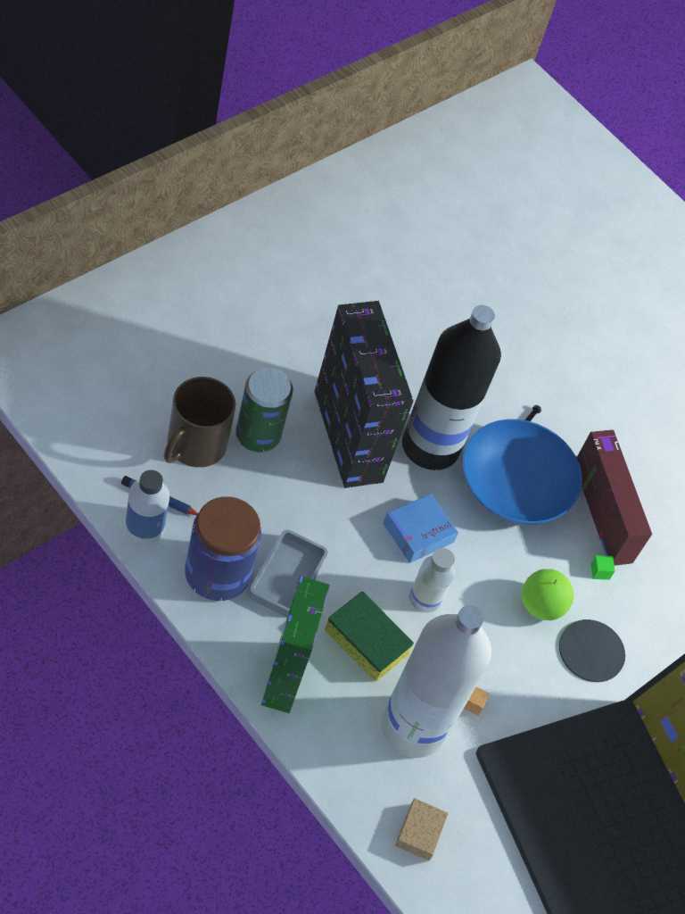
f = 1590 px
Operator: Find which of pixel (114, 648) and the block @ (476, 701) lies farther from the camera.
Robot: Pixel (114, 648).
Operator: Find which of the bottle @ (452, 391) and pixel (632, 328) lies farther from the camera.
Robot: Pixel (632, 328).
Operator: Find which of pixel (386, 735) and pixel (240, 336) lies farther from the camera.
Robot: Pixel (240, 336).
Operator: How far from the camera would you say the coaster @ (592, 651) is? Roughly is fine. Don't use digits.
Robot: Two hundred eighteen centimetres.
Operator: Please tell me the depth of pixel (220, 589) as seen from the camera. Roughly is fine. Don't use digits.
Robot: Two hundred nine centimetres.
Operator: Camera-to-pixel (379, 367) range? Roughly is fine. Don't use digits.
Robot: Two hundred twelve centimetres.
